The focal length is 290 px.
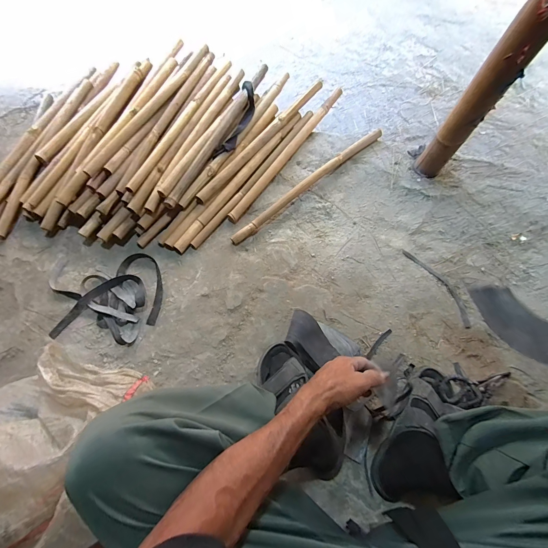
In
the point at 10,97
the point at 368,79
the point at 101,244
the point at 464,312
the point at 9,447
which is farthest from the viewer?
the point at 368,79

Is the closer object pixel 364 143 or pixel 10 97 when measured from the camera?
pixel 364 143

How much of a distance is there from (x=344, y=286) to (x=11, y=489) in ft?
2.620

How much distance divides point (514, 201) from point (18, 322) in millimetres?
1537

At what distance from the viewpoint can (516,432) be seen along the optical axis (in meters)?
0.423

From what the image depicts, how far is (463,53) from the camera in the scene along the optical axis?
195.7 centimetres

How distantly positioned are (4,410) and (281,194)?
900 millimetres

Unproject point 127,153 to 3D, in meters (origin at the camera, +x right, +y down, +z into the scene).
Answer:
(-0.448, -0.367, 0.878)

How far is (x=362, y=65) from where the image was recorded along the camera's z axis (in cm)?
180.7

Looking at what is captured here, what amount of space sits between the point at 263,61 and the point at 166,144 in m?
1.339

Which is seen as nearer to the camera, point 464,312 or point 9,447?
point 9,447

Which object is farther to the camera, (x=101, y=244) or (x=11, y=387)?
(x=101, y=244)

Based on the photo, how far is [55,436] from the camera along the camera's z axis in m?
0.565

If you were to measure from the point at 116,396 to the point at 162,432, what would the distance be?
1.234ft

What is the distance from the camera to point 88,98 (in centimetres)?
110.3

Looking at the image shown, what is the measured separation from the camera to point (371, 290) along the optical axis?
32.35 inches

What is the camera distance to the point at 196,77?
1.033 m

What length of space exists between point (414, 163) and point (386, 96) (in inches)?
36.77

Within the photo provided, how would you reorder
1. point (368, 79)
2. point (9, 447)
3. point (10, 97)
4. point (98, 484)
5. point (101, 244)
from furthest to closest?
point (368, 79), point (10, 97), point (101, 244), point (9, 447), point (98, 484)

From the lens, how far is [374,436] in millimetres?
684

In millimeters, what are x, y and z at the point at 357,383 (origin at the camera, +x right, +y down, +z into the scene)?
(119, 157, 412)

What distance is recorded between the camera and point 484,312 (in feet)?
1.977

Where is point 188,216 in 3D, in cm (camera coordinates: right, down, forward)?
(-26.3, -17.4, 88.0)
